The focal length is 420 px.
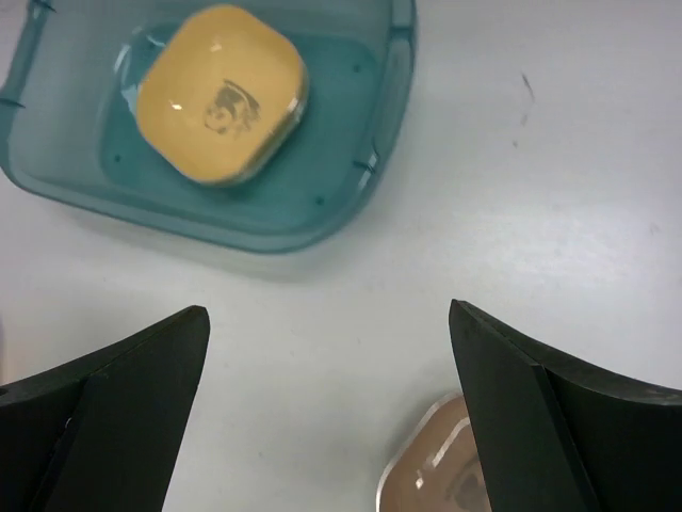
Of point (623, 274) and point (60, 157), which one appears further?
point (60, 157)

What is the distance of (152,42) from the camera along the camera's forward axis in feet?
1.468

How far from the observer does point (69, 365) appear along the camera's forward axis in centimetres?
9.3

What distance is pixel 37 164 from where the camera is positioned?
0.389m

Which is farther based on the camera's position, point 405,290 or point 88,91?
point 88,91

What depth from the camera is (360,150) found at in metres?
0.283

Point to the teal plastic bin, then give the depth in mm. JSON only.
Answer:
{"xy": [373, 160], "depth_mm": 279}

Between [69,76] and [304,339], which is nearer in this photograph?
[304,339]

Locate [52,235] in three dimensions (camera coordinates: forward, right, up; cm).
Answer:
(45.4, -31.7, 2.6)

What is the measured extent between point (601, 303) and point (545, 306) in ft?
0.126

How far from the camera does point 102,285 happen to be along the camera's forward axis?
1.400 ft

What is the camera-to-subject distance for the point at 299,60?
33.6cm

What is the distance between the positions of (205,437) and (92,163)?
308 mm

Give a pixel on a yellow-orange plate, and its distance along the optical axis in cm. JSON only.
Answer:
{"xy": [225, 95], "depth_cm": 37.0}

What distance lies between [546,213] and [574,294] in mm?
65

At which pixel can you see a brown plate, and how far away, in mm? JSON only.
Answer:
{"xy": [437, 469], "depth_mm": 313}

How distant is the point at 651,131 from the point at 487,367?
1.000ft

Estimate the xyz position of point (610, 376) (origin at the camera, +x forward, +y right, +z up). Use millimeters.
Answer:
(82, 53, -23)

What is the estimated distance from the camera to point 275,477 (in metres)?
0.351

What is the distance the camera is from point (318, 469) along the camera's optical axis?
0.343 metres
